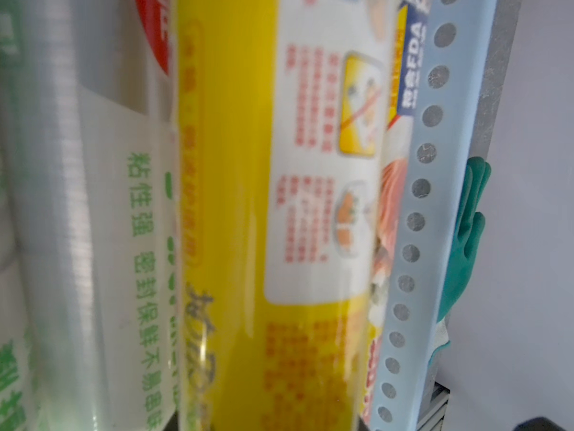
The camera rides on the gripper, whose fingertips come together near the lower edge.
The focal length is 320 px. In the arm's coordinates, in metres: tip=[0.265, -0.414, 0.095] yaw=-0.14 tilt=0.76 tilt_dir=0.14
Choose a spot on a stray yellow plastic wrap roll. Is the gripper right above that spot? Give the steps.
Stray yellow plastic wrap roll: at (275, 168)
Where the gripper would land: (203, 379)
Error right in the picture: about -0.014 m (measured in the arm's xy plane; from this camera angle, the point appears right of the landing spot)
Error up in the picture: about 0.072 m
Picture right, in the arm's axes = (cos(yaw), sin(yaw)) = (cos(-0.14), sin(-0.14)) = (0.990, -0.140)
Picture up, in the arm's axes = (-sin(yaw), cos(yaw)) = (0.140, 0.990)
Move = error right * picture right + error up * picture up = -0.014 * (0.990, -0.140) + 0.072 * (0.140, 0.990) = (-0.004, 0.073) m
Target = tip + move = (0.265, -0.414) + (-0.004, 0.073) = (0.261, -0.341) m
Distance to move = sqrt((-0.004)^2 + 0.073^2) = 0.073 m
Lined up (within 0.02 m)? 0.073 >= 0.02, so no
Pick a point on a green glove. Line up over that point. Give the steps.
Green glove: at (470, 221)
Where the gripper would land: (203, 379)
Error right in the picture: about 0.345 m
Error up in the picture: about -0.001 m
Picture right, in the arm's axes = (cos(yaw), sin(yaw)) = (cos(-0.14), sin(-0.14)) = (0.990, -0.140)
Picture up, in the arm's axes = (-sin(yaw), cos(yaw)) = (0.140, 0.990)
Move = error right * picture right + error up * picture up = 0.345 * (0.990, -0.140) + (-0.001) * (0.140, 0.990) = (0.341, -0.049) m
Target = tip + move = (0.265, -0.414) + (0.341, -0.049) = (0.606, -0.463) m
Distance to move = sqrt(0.341^2 + (-0.049)^2) = 0.345 m
Lined up before the move (within 0.02 m)? 0.345 >= 0.02, so no
